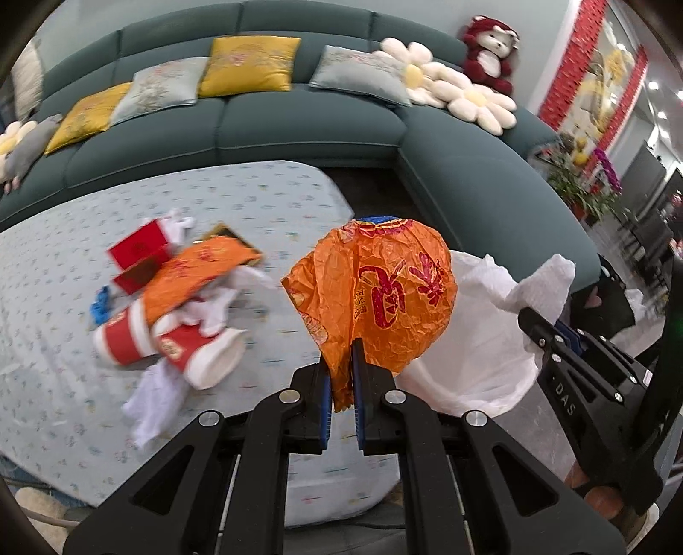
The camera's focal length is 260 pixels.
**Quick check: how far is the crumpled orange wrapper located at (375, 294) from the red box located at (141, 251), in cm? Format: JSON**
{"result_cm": 32.5}

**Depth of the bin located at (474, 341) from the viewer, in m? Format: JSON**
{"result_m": 0.451}

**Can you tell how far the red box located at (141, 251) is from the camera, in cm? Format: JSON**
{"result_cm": 27.6}

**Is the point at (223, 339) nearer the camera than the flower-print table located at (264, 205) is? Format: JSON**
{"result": true}

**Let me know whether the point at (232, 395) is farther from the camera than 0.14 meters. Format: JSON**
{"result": true}

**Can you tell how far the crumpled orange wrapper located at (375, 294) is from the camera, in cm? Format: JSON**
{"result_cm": 13.0}

